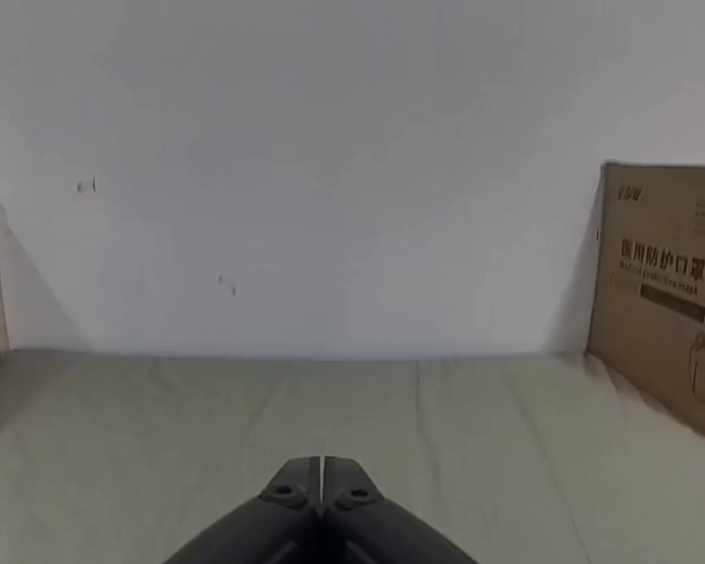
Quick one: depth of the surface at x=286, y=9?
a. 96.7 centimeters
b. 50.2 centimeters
a
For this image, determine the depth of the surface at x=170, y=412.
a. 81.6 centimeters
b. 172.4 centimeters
a
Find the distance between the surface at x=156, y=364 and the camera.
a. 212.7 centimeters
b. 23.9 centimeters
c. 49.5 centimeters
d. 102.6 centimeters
d
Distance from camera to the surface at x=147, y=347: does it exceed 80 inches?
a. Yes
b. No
b
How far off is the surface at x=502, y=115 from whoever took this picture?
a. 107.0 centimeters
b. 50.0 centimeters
a
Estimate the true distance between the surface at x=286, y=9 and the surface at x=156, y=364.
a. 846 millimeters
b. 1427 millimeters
a
